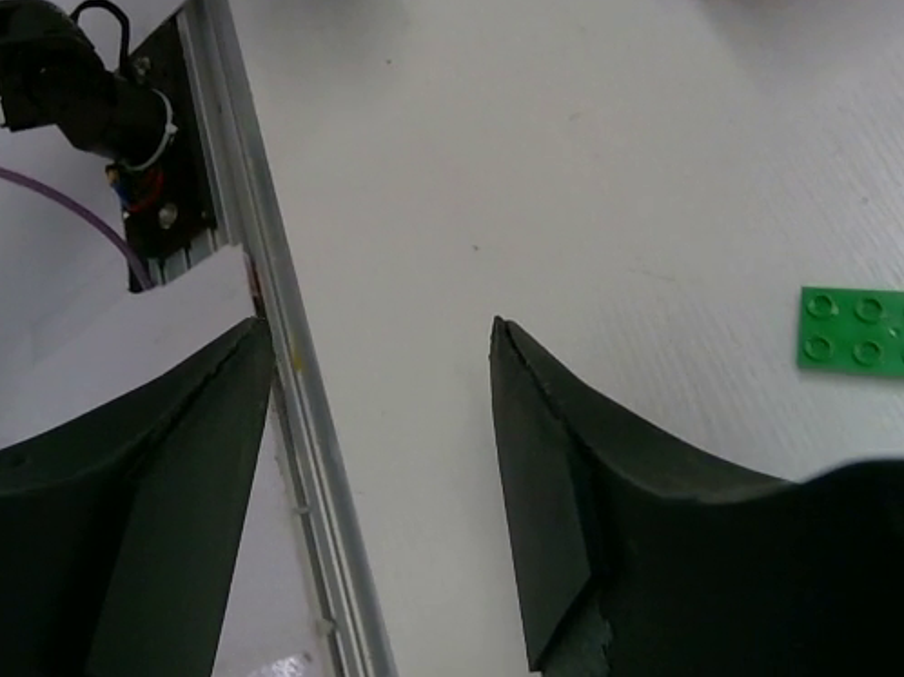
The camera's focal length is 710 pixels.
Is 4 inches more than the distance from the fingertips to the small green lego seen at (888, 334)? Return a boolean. false
